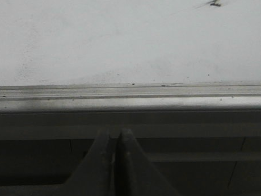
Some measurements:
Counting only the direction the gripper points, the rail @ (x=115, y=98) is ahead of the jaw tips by 8.7 centimeters.
